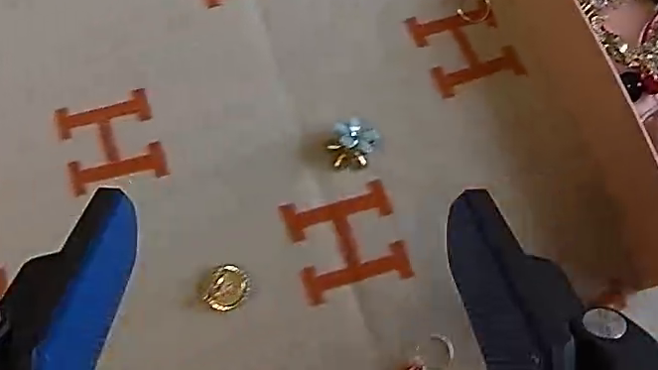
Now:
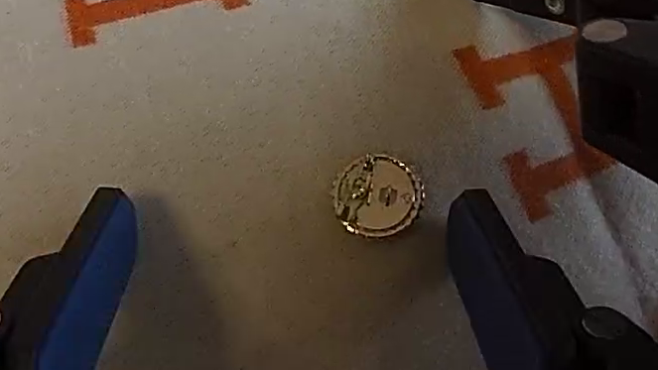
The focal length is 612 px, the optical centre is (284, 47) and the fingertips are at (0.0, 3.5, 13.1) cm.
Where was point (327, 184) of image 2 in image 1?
[201, 281]
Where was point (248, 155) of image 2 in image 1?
[163, 264]
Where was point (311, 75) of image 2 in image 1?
[200, 219]
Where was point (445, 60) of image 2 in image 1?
[274, 211]
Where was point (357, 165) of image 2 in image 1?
[217, 272]
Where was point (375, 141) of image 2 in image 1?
[228, 258]
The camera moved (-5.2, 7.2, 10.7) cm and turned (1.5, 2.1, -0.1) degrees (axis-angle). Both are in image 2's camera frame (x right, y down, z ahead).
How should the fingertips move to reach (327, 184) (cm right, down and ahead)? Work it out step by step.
Same point in image 1: (201, 281)
Lens distortion: too large to triangulate
Estimated depth ≈ 12.8 cm
Right of the camera = (x − centre x) × depth ÷ focal length = (327 − 284) × 12.8 ÷ 612 = 0.9 cm
Down from the camera = (y − centre y) × depth ÷ focal length = (184 − 47) × 12.8 ÷ 612 = 2.9 cm
From the fingertips = (right, down, depth) − fingertips = (0.9, 2.9, 12.8) − (0.0, 3.5, 13.1) = (0.9, -0.6, -0.3) cm
Between the fingers? yes
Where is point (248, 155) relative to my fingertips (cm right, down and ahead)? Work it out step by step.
Same point in image 1: (163, 264)
Lens distortion: too large to triangulate
Estimated depth ≈ 13.1 cm
Right of the camera = (x − centre x) × depth ÷ focal length = (248 − 284) × 13.1 ÷ 612 = -0.8 cm
Down from the camera = (y − centre y) × depth ÷ focal length = (155 − 47) × 13.1 ÷ 612 = 2.3 cm
From the fingertips = (right, down, depth) − fingertips = (-0.8, 2.3, 13.1) − (0.0, 3.5, 13.1) = (-0.8, -1.2, 0.0) cm
Between the fingers? maybe
